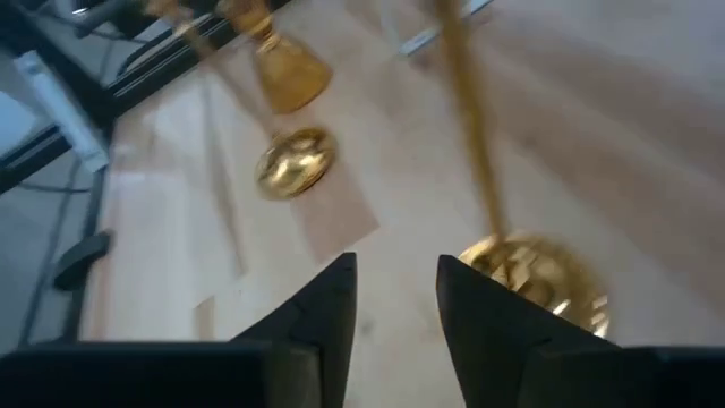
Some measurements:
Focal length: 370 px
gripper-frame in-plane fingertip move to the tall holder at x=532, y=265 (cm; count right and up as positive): [6.4, -2.6]
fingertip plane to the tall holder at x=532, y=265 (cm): 4.7
